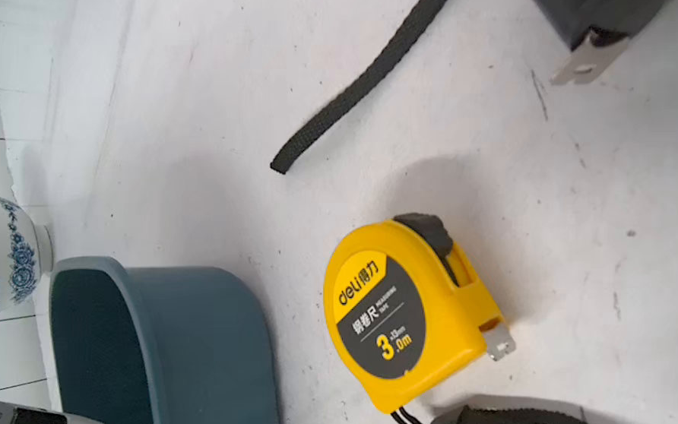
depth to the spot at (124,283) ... 9 inches.
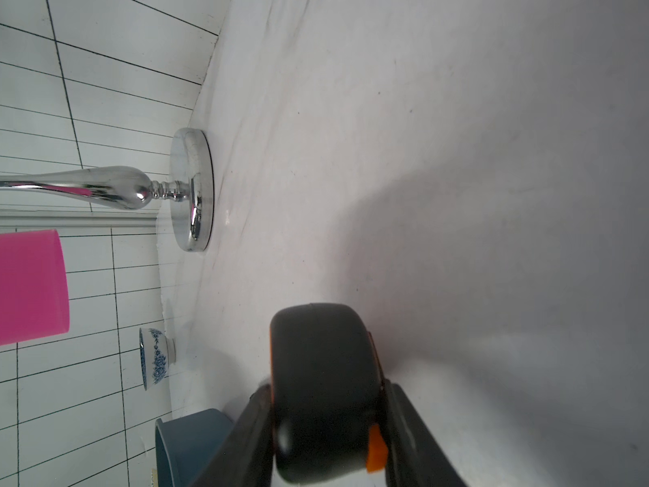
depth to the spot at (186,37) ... 12 inches.
